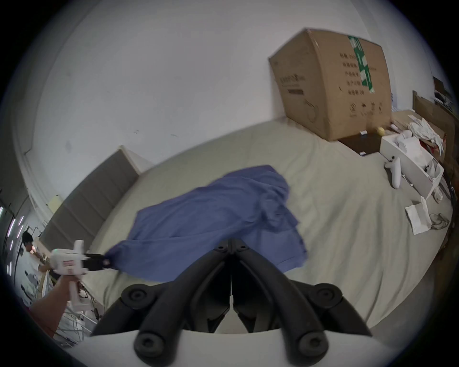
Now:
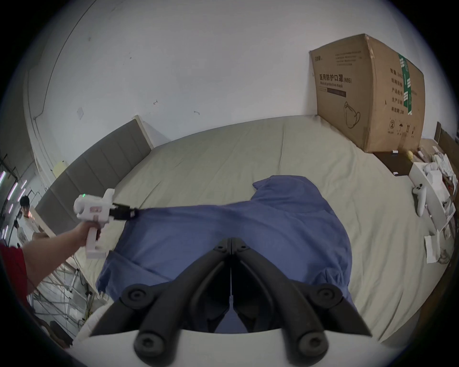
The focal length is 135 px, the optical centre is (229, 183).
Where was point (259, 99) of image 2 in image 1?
[228, 114]
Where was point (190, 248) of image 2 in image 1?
[170, 251]
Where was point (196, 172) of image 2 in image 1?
[176, 190]
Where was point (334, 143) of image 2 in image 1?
[297, 140]
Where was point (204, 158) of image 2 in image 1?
[182, 177]
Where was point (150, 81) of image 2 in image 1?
[129, 111]
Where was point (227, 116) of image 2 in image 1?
[202, 134]
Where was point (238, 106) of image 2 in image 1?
[210, 123]
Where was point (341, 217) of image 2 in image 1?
[298, 207]
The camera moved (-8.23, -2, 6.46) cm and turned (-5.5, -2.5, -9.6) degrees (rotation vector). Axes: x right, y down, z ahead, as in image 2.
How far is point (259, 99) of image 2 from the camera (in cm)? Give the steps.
In image 1: (228, 114)
Lens distortion: too large to triangulate
Depth by eye ≈ 83.4 cm
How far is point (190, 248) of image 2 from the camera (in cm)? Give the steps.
In image 1: (170, 251)
Lens distortion: too large to triangulate
Depth by eye ≈ 26.9 cm
